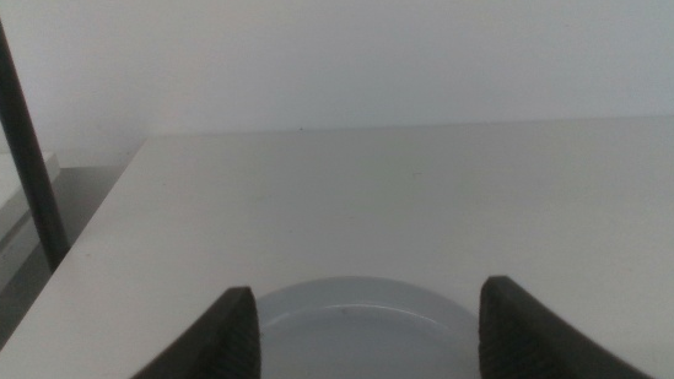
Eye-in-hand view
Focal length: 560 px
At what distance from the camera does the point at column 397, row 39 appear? The camera is 59.0 cm from the point at column 397, row 39.
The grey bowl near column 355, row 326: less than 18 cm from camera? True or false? False.
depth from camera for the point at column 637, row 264 Close to 40.2 cm.
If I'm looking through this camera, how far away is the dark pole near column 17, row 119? It's roughly 40.5 cm from the lens.
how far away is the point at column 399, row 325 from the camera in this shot Roughly 35.6 cm from the viewpoint.
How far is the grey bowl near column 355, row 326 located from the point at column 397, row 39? About 34.4 cm.
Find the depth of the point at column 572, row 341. It's about 8.8 cm away.
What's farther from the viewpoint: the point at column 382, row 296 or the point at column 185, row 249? The point at column 185, row 249, by depth.
